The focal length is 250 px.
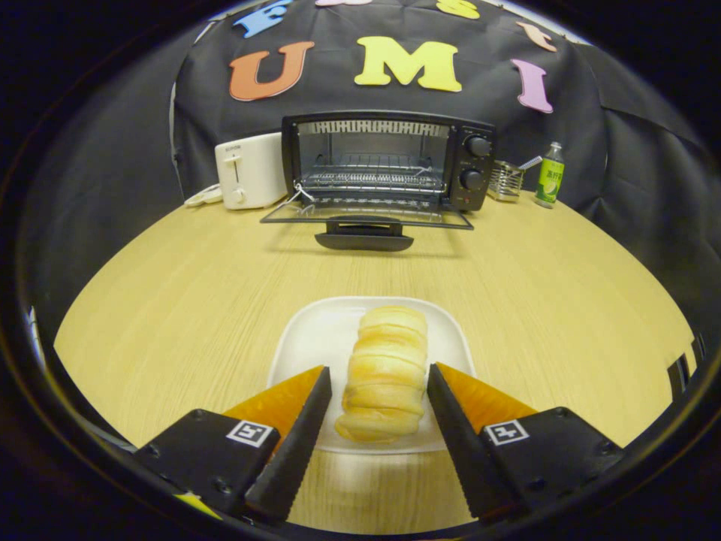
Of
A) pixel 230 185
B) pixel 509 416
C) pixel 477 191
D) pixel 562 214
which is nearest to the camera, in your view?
pixel 509 416

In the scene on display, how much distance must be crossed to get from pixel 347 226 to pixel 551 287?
10.21 inches

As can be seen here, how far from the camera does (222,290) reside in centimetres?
23.8

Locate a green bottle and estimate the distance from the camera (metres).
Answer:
[550, 175], 0.430 metres

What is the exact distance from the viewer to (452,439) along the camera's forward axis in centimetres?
7.8

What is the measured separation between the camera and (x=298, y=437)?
74mm

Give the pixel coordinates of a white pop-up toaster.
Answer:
[250,170]

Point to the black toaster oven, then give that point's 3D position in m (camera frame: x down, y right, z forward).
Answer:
[386,158], at (-0.300, 0.055, 0.520)

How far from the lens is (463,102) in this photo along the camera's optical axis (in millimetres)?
546

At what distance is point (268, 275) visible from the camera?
257mm

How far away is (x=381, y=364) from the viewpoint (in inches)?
5.13

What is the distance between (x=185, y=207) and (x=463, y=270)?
685 millimetres

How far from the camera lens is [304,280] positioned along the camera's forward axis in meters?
0.249

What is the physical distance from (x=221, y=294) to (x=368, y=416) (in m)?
0.204

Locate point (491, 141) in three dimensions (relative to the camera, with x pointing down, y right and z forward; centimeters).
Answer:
(-23.1, 19.4, 28.9)

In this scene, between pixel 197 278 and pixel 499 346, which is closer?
pixel 499 346

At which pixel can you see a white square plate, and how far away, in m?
(316, 337), 0.189 m

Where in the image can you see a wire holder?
(505,181)

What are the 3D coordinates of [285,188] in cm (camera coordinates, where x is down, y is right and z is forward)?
(-18.1, -14.7, 43.8)

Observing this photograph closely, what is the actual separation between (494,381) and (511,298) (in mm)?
112

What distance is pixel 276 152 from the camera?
0.378 m

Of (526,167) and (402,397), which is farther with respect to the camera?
(526,167)
